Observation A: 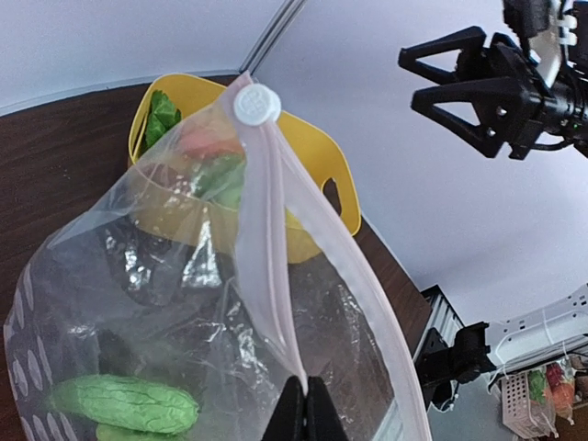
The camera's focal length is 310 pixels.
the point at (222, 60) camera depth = 608 mm
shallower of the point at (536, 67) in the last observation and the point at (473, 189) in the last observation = The point at (536, 67) in the last observation
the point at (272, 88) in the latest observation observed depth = 688 mm
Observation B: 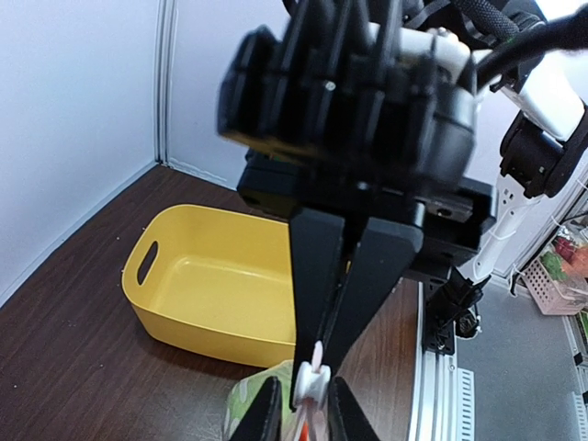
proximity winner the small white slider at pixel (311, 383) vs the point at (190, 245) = The small white slider at pixel (311, 383)
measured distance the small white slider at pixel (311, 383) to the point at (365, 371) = 410 mm
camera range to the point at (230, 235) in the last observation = 514 mm
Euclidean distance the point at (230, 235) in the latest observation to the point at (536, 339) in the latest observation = 734 mm
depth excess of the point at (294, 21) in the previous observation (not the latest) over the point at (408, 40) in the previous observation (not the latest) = 94 mm
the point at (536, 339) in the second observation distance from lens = 566 mm
